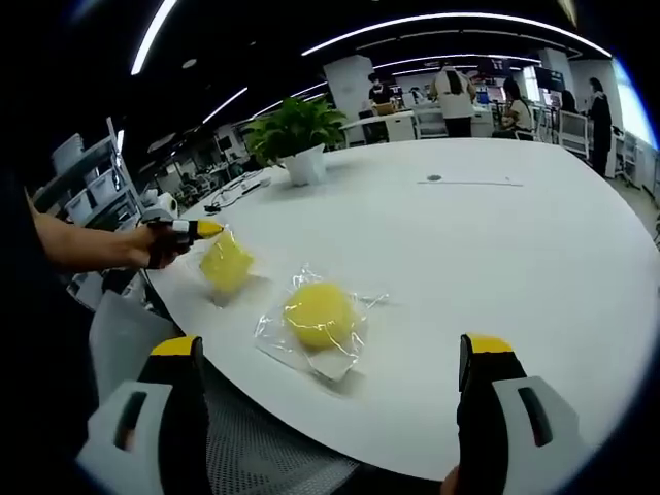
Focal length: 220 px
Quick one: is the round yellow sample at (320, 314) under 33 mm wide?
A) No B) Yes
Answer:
A
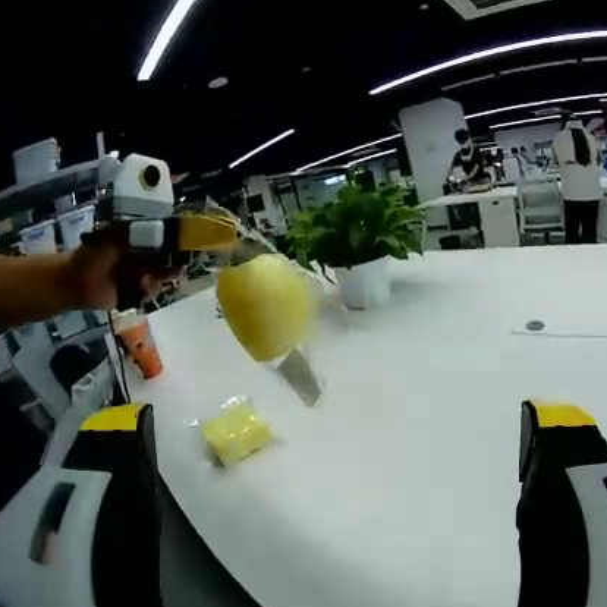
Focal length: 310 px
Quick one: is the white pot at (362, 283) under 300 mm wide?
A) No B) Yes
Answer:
B
